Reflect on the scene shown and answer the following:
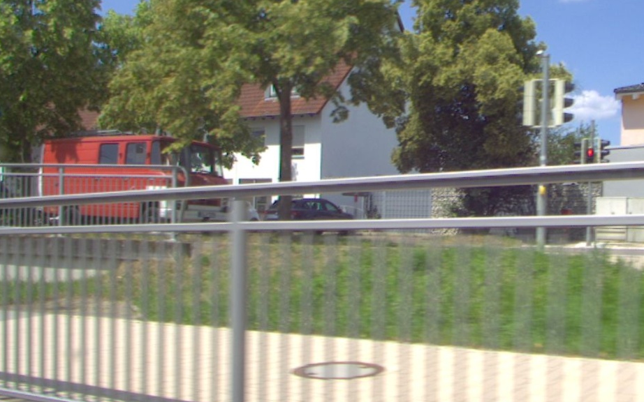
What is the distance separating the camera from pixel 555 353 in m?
5.97

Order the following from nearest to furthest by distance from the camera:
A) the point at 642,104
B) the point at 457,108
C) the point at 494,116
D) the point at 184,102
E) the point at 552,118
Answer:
the point at 552,118 → the point at 184,102 → the point at 494,116 → the point at 457,108 → the point at 642,104

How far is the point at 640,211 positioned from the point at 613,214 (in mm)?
962

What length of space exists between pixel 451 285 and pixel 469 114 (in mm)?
14572

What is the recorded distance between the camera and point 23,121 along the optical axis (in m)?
19.7

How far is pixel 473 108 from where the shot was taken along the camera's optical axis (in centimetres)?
2190

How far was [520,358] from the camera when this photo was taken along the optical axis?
5.93m

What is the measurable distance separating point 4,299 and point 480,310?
4745 millimetres

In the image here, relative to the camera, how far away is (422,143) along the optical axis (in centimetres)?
2299

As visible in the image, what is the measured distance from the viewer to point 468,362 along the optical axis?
5.71 m

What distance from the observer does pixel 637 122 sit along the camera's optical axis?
30.0 meters

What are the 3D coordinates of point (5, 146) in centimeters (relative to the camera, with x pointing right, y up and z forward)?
(-808, 129, 1940)

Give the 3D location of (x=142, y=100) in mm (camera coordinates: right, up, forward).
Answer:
(-3649, 1977, 15165)

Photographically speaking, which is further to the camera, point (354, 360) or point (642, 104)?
point (642, 104)

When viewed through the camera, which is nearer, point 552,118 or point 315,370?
point 315,370

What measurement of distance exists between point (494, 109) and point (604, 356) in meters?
14.9

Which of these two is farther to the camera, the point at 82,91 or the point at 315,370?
the point at 82,91

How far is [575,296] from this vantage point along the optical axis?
7.42 meters

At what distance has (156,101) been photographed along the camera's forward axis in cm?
1504

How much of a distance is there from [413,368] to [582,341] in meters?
1.73

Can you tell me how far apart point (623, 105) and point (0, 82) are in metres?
24.9

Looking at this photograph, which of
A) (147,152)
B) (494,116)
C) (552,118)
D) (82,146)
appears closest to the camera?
(552,118)

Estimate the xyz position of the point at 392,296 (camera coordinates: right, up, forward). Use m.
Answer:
(0.90, -1.16, 8.48)
